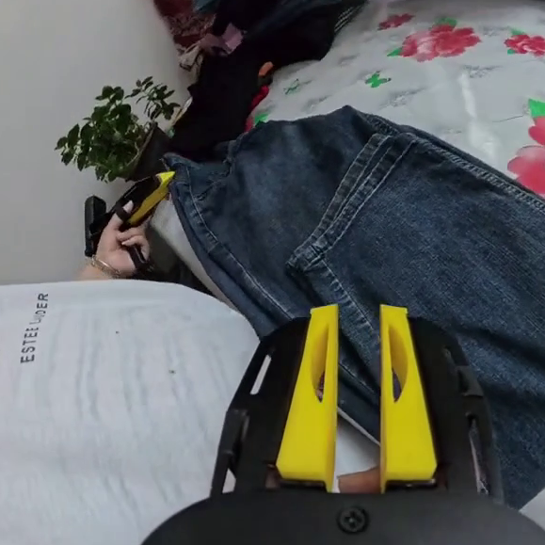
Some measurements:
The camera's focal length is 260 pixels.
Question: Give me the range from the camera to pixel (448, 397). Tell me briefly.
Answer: The depth of pixel (448, 397) is 0.058 m.

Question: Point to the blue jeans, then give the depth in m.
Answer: (455, 249), 0.178 m

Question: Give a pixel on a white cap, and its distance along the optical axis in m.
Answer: I'd need a view that shows the white cap, and this one doesn't.

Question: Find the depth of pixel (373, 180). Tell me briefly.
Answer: From where the picture was taken, pixel (373, 180) is about 0.250 m away.

